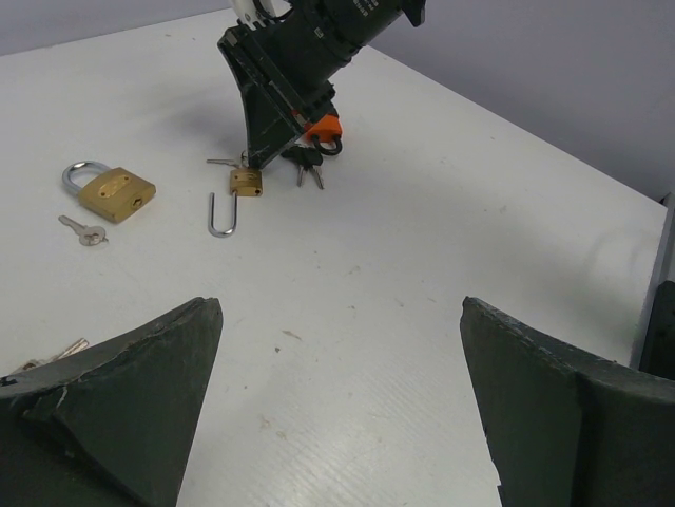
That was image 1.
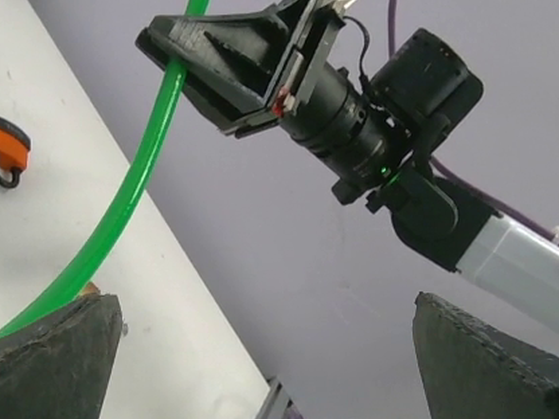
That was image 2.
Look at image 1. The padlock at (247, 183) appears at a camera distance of 0.39 metres.
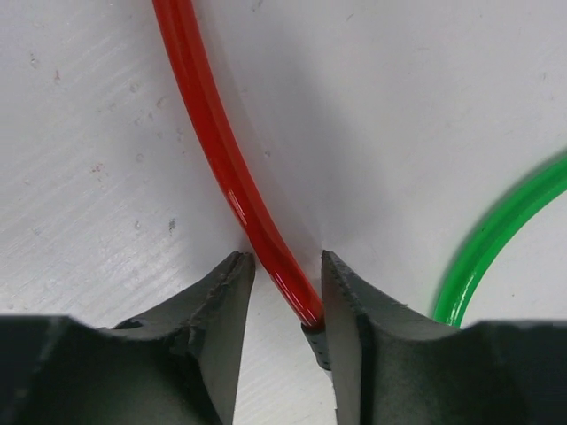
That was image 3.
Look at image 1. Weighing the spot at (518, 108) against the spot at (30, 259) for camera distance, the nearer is the spot at (30, 259).
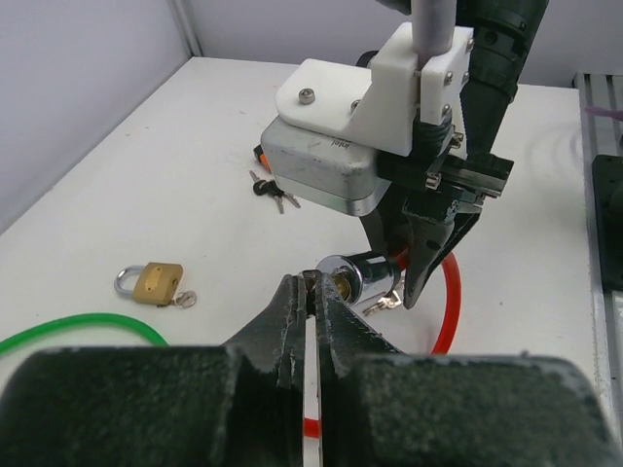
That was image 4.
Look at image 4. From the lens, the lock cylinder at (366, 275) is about 0.17 metres away.
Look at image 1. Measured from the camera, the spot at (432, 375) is 0.31 metres away.
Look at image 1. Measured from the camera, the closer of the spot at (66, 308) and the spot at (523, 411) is the spot at (523, 411).
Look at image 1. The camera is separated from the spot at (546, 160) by 0.56 metres.
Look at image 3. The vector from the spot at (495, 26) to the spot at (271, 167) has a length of 0.11 metres.
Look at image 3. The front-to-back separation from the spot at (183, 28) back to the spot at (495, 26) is 0.03 metres.
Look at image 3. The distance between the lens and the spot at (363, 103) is 0.14 metres.
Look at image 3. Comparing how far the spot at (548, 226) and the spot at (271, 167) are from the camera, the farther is the spot at (548, 226).
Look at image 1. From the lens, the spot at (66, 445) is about 0.07 metres away.
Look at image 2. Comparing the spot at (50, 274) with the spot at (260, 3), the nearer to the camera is the spot at (50, 274).
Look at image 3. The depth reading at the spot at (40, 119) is 0.12 metres.
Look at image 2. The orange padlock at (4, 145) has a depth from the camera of 0.48 metres.
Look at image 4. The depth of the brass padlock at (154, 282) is 0.41 metres.
